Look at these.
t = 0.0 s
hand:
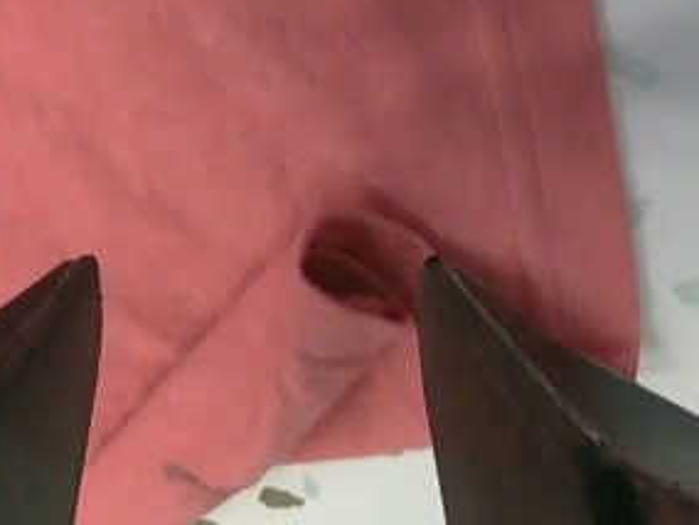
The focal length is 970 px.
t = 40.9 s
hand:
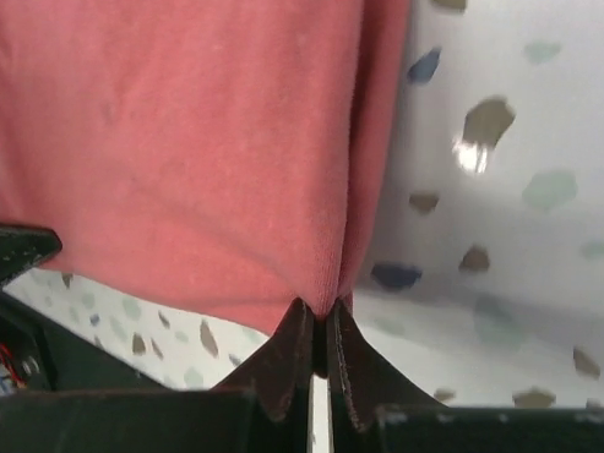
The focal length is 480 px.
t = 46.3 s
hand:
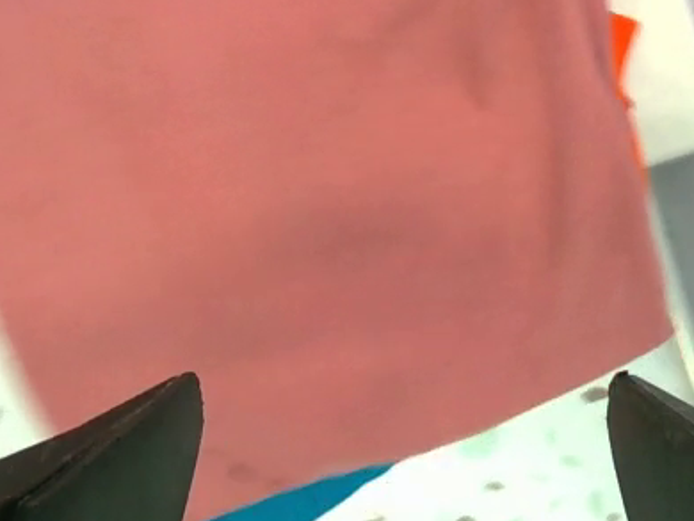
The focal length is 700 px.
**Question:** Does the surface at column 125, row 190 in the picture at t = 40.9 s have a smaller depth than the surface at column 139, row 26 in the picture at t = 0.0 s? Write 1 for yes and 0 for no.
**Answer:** 0

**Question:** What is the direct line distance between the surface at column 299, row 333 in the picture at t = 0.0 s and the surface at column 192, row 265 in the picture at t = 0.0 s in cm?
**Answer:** 4.3 cm

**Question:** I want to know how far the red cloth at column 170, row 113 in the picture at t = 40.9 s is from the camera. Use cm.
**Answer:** 19.7 cm

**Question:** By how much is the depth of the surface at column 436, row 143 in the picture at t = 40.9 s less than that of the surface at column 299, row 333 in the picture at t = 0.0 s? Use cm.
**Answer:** 5.0 cm

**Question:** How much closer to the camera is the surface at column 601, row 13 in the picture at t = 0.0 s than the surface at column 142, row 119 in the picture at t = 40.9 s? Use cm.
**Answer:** 4.7 cm

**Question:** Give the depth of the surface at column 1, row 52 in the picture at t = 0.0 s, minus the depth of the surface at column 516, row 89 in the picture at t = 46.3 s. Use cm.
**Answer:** -5.6 cm

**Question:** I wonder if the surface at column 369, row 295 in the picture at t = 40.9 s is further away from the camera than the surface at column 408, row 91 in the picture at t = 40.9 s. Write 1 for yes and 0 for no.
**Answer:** 1

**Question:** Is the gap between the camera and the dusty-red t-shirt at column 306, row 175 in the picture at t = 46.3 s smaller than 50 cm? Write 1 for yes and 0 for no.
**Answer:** 1

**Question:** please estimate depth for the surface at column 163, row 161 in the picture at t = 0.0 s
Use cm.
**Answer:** 21.1 cm

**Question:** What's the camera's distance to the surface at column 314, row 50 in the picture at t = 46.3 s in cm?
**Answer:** 25.6 cm

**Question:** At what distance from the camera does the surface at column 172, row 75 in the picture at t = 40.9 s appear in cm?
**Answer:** 19.4 cm

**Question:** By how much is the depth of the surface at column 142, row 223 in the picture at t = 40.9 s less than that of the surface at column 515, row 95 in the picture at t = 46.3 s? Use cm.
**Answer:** 3.8 cm

